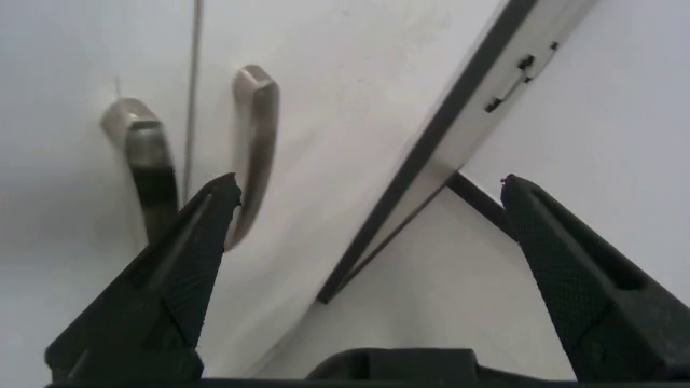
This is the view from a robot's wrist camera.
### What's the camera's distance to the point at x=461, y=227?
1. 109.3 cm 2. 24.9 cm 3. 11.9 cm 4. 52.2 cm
1.

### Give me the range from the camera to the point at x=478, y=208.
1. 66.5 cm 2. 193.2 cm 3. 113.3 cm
3.

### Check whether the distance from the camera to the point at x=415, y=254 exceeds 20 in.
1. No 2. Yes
2.

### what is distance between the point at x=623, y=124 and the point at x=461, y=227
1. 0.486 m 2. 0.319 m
1.

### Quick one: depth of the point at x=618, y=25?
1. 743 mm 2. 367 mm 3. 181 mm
1.

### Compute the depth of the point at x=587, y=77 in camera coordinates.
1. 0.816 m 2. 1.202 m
1.

